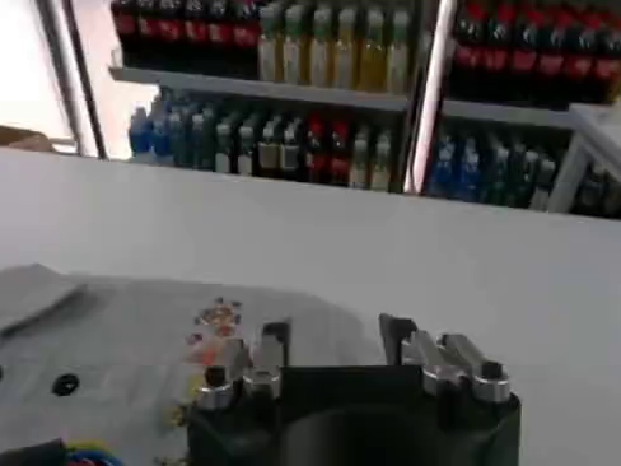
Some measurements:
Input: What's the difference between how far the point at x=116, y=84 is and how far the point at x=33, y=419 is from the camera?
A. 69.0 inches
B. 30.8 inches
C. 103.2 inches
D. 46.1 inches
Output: A
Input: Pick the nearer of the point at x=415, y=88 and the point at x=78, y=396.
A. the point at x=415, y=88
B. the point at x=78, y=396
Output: B
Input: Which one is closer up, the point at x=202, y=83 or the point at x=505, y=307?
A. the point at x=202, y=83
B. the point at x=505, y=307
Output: B
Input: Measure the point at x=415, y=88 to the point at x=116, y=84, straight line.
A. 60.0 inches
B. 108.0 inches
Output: A
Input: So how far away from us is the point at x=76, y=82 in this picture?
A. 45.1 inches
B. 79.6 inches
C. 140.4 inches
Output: B
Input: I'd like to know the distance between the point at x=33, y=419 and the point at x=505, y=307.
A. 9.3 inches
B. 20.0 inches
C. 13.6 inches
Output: C
